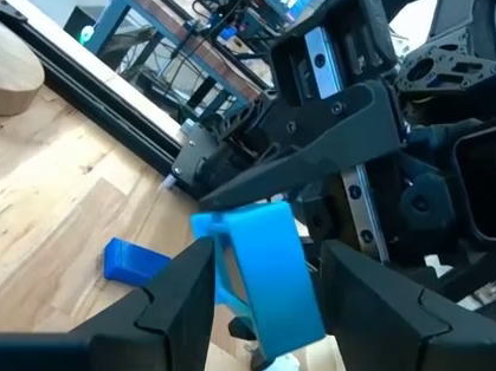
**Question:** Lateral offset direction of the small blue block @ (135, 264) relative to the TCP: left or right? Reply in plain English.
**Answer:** From the hand's current position, the small blue block @ (135, 264) is to the left.

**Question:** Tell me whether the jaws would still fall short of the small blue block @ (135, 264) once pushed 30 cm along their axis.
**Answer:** no

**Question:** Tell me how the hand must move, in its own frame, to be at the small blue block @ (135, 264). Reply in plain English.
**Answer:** Measured from the fingertips in the gripper's own frame, the small blue block @ (135, 264) lies 9.3 cm to the left, 11.6 cm down and 19.3 cm forward.

